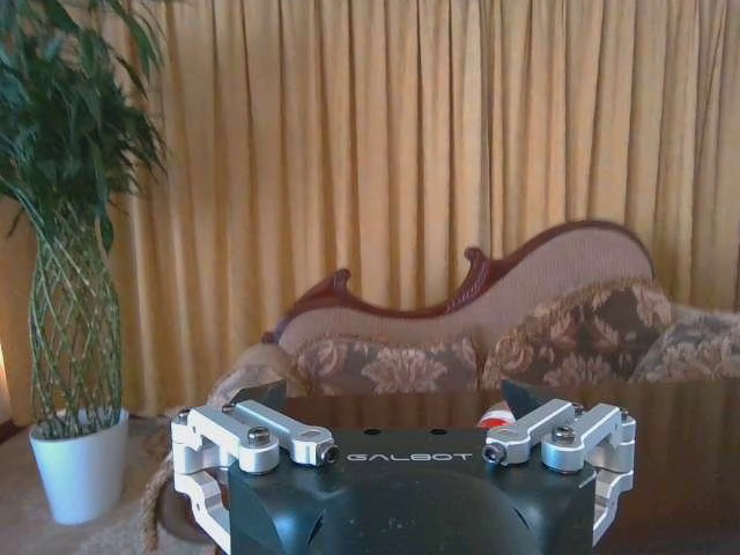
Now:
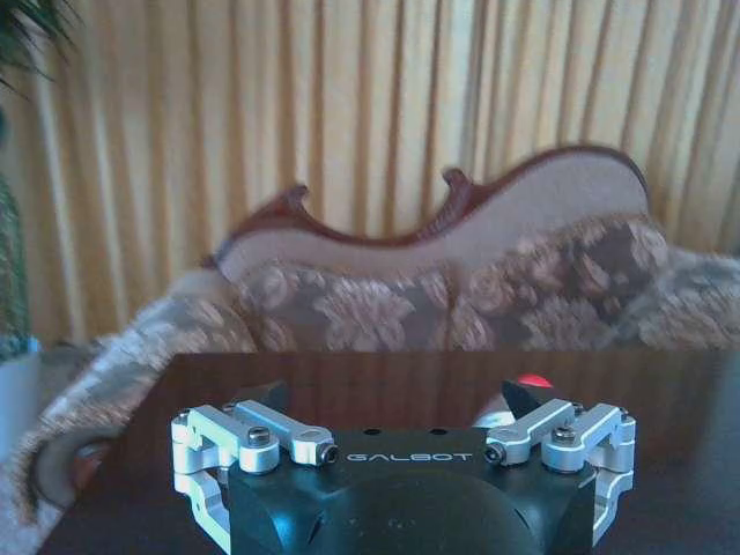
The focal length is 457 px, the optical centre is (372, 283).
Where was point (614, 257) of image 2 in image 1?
[621, 317]
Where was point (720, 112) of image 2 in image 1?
[715, 181]
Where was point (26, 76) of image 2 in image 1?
[125, 197]
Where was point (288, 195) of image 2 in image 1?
[333, 278]
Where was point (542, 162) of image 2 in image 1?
[552, 237]
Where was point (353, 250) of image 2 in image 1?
[391, 322]
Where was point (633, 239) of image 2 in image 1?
[636, 301]
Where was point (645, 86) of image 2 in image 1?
[641, 164]
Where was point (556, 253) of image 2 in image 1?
[569, 316]
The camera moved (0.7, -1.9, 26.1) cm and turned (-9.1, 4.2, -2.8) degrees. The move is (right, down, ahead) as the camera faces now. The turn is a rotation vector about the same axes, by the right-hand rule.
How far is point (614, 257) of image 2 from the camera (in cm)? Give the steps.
Same point in image 1: (621, 317)
Lens distortion: small
Without the rotation = (621, 317) rotated by (9.1, -4.2, 2.8) degrees = (579, 255)
Shift in x = 579 − 614 = -35 px
Pixels from centre = 579 − 372 = 207 px
Depth = (focal length × move right − pixels from centre × move ahead) ÷ shift = (457 × 0.7 − 207 × 26.1) ÷ (-35) = (319.9 − 5402.7) ÷ (-35) = -5082.8 ÷ (-35) = 145.2 cm
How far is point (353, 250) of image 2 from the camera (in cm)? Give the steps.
Same point in image 1: (391, 322)
Lens distortion: small
Without the rotation = (391, 322) rotated by (9.1, -4.2, 2.8) degrees = (357, 249)
Shift in x = 357 − 353 = 4 px, too small to triangulate
Depth by eye ≈ 163.4 cm
